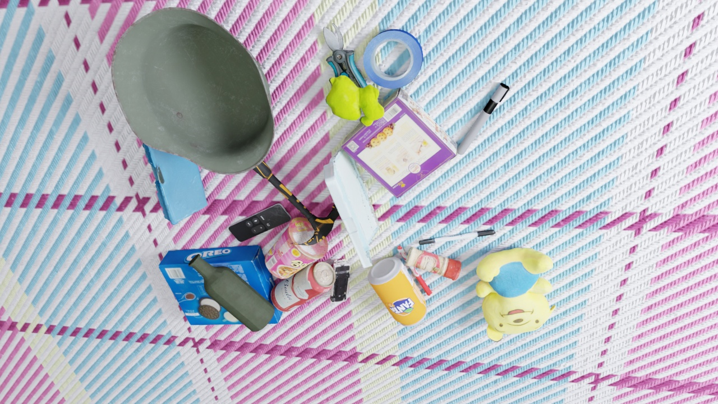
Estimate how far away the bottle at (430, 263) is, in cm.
103.9
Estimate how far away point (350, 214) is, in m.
0.909
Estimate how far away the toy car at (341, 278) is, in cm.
111.7
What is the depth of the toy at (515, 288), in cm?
101.9
